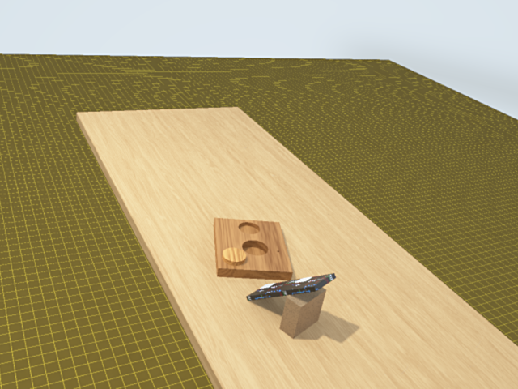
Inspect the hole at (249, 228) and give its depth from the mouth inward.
1.0 cm
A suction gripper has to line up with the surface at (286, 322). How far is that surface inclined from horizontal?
90 degrees
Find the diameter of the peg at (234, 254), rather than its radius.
4.6 cm
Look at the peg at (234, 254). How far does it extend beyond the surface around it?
1.0 cm
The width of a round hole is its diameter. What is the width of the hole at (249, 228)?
4.7 cm
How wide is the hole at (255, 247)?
5.4 cm
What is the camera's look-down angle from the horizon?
29 degrees
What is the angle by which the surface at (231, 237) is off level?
0 degrees
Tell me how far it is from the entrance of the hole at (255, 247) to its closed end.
1.8 cm
